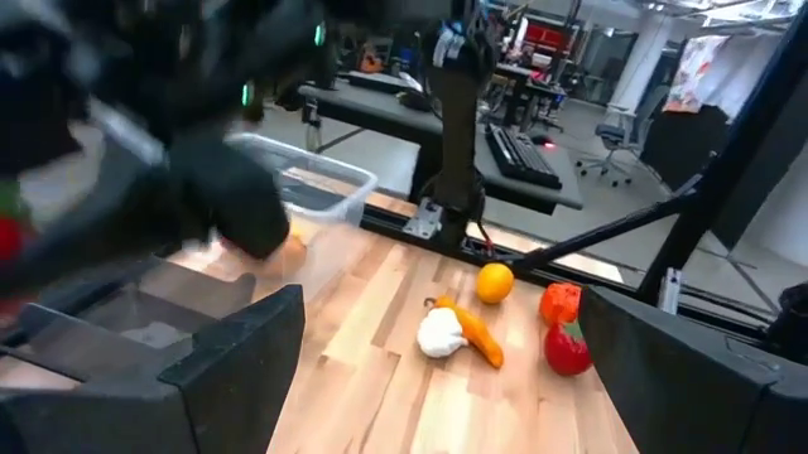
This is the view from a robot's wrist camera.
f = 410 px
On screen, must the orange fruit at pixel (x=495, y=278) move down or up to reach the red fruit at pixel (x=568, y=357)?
down
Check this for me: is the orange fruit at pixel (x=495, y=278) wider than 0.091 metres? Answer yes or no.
no
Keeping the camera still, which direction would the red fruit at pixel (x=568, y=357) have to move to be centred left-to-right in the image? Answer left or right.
left
